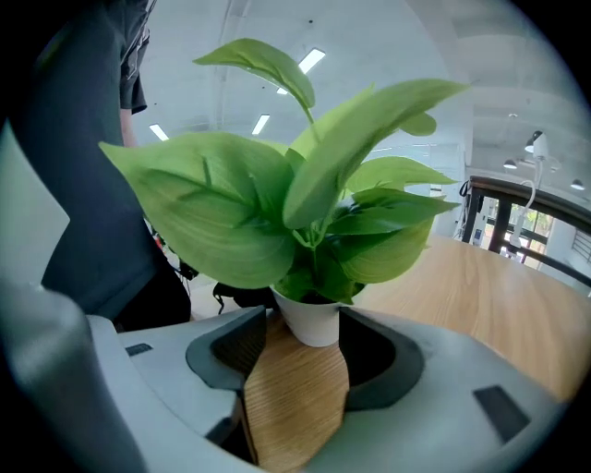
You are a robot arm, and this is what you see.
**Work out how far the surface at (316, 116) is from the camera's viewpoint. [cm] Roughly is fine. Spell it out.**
Three hundred sixty-five centimetres.

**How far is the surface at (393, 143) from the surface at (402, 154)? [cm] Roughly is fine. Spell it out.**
Forty-eight centimetres.

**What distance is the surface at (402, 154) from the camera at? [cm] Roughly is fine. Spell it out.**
Three hundred fifty-three centimetres.

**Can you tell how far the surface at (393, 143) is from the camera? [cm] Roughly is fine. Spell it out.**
Three hundred fifty-nine centimetres.

